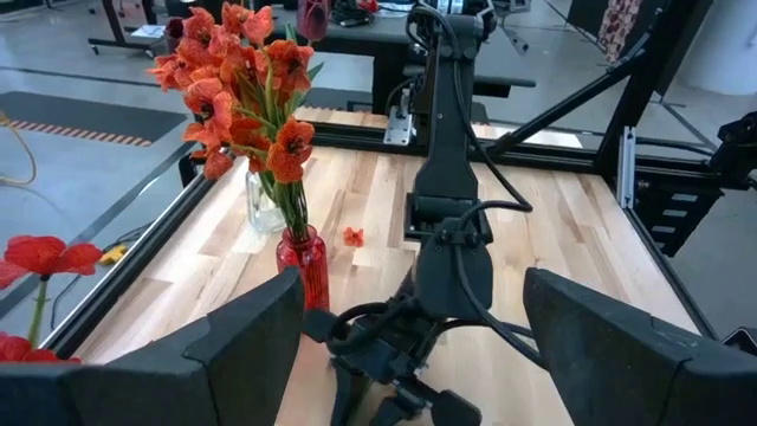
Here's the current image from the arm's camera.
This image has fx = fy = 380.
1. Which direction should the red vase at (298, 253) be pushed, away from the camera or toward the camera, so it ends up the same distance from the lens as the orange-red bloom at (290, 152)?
toward the camera
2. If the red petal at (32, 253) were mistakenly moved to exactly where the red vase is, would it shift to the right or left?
right
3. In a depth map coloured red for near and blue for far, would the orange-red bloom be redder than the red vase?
yes
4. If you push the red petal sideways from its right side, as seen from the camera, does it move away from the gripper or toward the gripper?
away from the gripper
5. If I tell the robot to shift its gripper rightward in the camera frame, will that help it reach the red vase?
no
